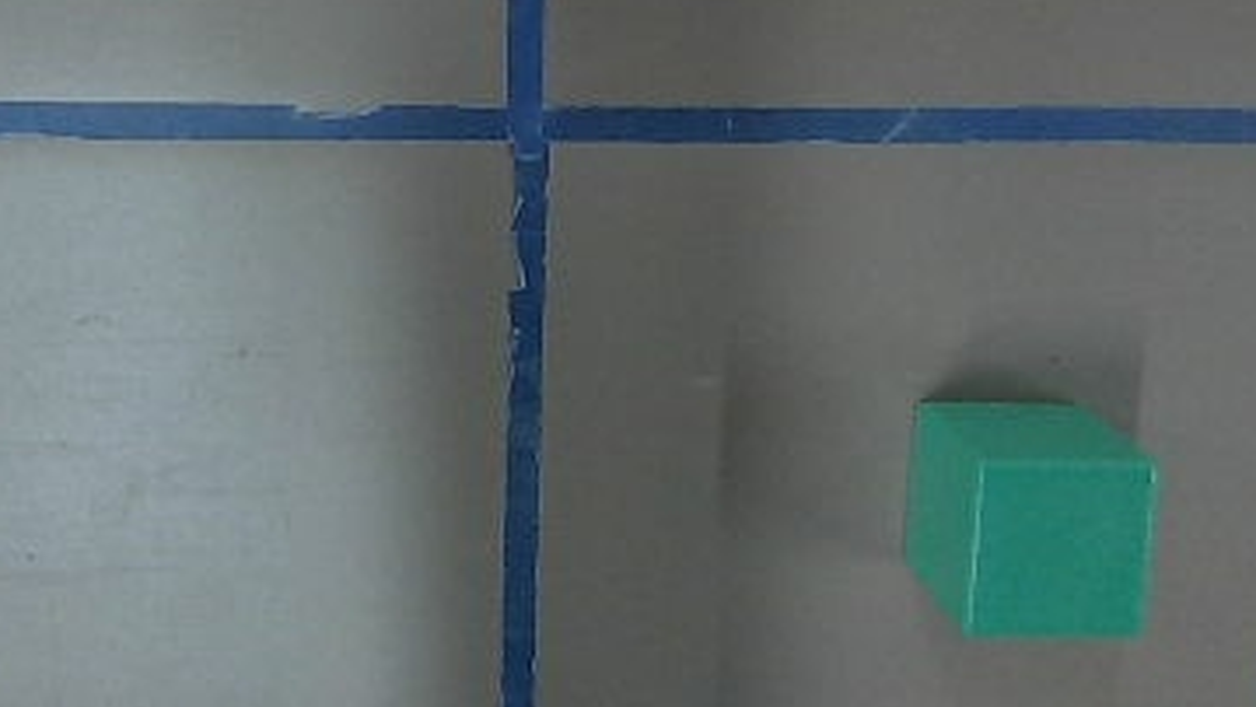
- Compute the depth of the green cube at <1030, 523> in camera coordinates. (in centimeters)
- ~42.1 centimeters
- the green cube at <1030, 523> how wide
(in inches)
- ~2.6 inches
